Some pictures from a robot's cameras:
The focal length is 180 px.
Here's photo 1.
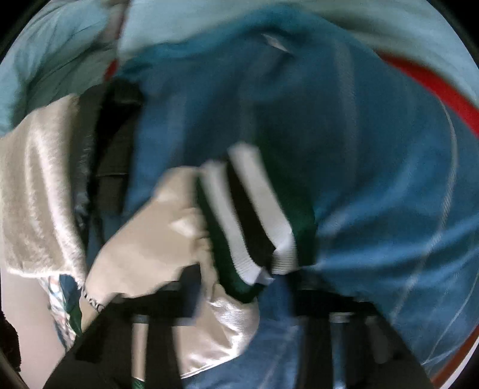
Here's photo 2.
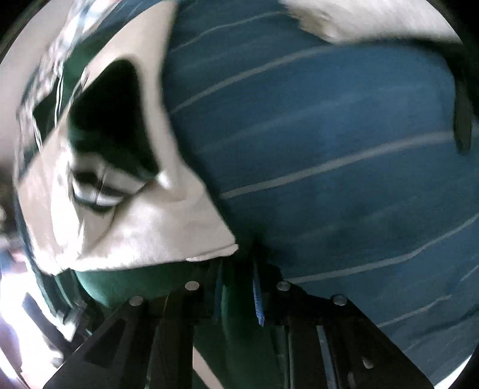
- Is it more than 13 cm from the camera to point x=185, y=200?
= No.
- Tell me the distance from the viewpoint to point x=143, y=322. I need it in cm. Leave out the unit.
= 4.9
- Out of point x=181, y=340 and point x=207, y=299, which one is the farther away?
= point x=207, y=299
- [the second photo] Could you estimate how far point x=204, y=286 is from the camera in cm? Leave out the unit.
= 7.8
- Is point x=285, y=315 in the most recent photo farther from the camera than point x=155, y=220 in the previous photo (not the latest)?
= No.
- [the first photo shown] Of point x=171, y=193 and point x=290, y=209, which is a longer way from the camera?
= point x=171, y=193
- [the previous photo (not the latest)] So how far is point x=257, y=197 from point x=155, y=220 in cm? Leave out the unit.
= 9.3
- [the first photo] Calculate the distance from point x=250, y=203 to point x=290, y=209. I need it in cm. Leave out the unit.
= 2.1
